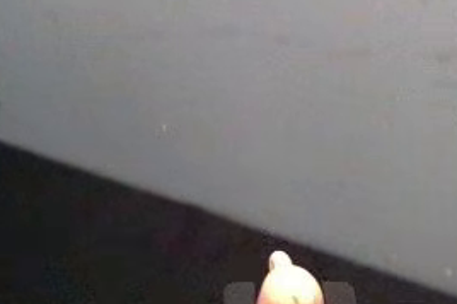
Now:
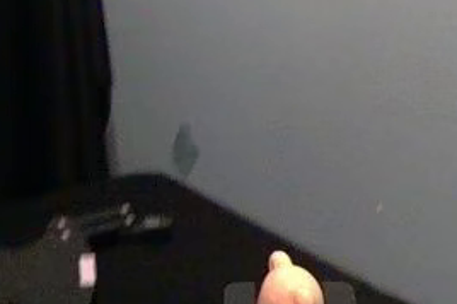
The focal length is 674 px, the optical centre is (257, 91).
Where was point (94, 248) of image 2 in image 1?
out of view
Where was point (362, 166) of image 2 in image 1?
[143, 90]
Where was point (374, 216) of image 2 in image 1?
[160, 134]
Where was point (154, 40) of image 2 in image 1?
out of view
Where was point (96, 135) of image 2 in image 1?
out of view
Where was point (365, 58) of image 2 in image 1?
out of view
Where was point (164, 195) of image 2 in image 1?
out of view
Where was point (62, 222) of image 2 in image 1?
out of view
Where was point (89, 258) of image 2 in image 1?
out of view
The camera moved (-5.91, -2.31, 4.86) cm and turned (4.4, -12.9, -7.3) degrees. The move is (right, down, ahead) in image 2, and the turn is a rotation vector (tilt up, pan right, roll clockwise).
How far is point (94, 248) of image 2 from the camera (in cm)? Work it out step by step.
In image 1: out of view, so can't triangulate
Depth by eye ≈ 41.6 cm
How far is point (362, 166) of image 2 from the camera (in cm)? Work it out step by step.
In image 1: (143, 90)
Lens distortion: small
Corrected for the turn = (143, 90) rotated by (-4.4, 12.9, 7.3) degrees = (293, 137)
Shift in x = 293 - 362 = -69 px
Pixels from centre = 293 - 257 = 36 px
Depth = (focal length * move right - pixels from centre * move ahead) / shift = (674 * (-5.91) - 36 * 4.86) / (-69) = (-3983.34 - 174.96) / (-69) = -4158.3 / (-69) = 60.3 cm
